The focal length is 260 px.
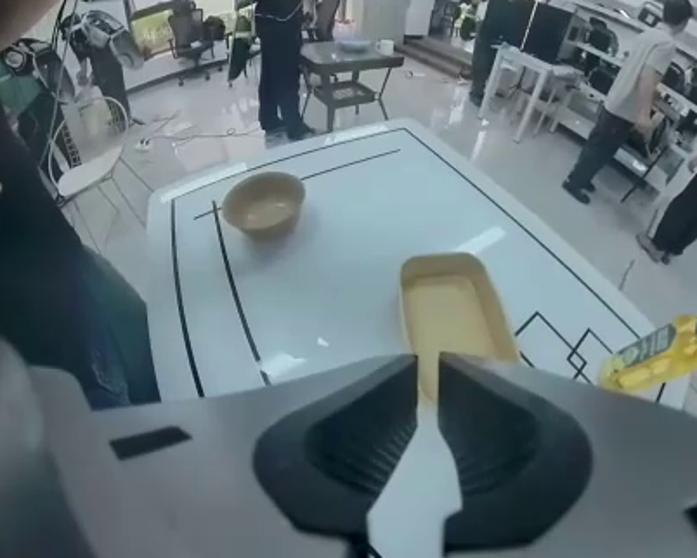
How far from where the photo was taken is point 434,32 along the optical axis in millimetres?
3503

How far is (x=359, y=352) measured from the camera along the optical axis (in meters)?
0.297

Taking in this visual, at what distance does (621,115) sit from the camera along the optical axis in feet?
2.572

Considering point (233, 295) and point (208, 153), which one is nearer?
point (233, 295)

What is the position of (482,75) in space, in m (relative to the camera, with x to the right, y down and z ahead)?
(1.246, -2.043, 1.878)

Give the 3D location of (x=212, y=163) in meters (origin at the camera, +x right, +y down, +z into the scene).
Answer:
(-1.042, -0.790, 1.816)

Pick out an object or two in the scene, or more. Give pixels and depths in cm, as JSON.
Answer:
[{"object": "tan bowl", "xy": [264, 207], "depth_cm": 40.7}]

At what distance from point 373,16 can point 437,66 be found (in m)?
1.435

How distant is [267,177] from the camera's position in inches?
15.23

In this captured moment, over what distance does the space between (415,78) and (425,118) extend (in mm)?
1198

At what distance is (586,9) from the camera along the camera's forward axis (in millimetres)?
953

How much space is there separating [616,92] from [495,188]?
1.537 meters

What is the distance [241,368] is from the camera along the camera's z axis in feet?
0.974

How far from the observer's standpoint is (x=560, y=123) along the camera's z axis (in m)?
2.035

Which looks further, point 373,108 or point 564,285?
point 373,108

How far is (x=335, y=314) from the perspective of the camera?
1.057 feet

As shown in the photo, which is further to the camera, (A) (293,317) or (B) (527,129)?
(B) (527,129)

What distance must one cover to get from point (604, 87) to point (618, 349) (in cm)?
290.0
